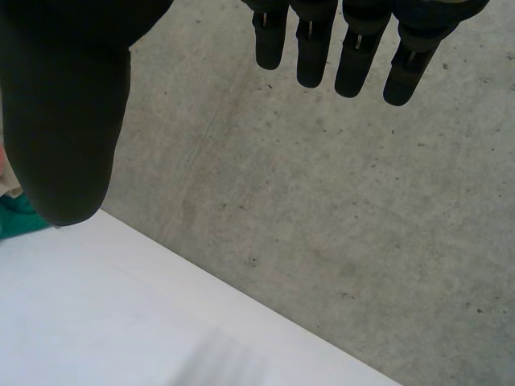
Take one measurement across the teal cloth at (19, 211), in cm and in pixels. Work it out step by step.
Physical size: about 6.0 cm
Edge pixels: (16, 198), (24, 232)
Size in pixels = sqrt((24 - 16)^2 + (232 - 198)^2) = 35 px
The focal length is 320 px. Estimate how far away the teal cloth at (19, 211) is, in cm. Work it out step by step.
Depth = focal length * physical size / size in pixels = 320 * 6.0 / 35 = 54.9 cm
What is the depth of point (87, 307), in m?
0.426
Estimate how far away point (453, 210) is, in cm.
60.4
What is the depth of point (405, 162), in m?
0.618
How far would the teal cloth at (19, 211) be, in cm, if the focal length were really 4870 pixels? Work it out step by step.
Depth = focal length * physical size / size in pixels = 4870 * 6.0 / 35 = 834.9 cm
